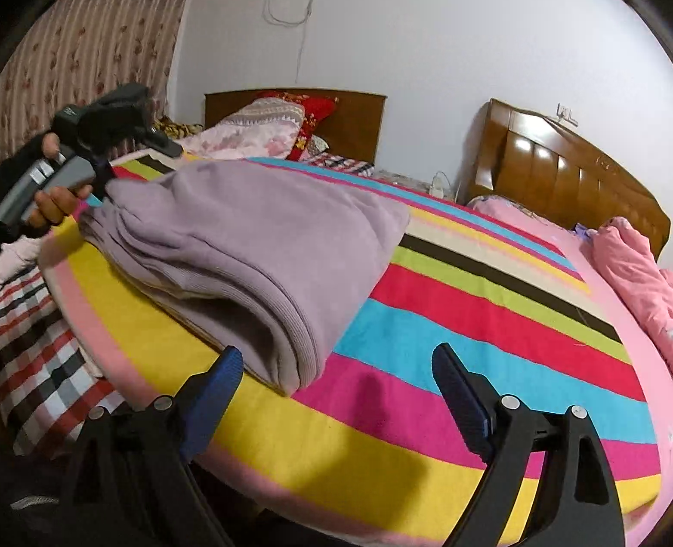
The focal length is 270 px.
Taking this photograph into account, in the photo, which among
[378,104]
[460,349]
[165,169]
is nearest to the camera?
[460,349]

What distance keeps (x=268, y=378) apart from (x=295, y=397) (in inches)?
0.73

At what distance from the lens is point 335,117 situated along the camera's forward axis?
1.510 m

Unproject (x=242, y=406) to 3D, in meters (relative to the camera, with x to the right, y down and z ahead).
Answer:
(-0.052, 0.073, 0.127)

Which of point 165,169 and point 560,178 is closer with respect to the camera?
point 165,169

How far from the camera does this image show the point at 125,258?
0.513ft

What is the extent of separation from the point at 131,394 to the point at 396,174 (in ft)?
5.545

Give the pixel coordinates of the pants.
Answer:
(252, 235)

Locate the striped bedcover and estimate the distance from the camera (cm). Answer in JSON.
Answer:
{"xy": [467, 338], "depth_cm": 19.3}

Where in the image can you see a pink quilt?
(639, 273)

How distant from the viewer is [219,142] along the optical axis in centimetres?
131.1

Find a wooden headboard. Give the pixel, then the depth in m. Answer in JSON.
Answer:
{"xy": [553, 174], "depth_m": 1.047}

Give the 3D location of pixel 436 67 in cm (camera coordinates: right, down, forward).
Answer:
(58.5, -123.3, 115.5)

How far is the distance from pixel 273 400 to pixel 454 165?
166.6 centimetres

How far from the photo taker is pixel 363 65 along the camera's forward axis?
1.296 meters

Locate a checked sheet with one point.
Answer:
[37, 338]

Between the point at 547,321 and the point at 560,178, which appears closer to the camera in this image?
the point at 547,321

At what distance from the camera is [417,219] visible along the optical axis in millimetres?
394

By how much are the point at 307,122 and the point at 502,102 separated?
1.160 m

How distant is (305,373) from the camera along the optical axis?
0.131 meters

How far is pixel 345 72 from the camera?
135.5 centimetres

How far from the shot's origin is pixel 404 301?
22.3 cm
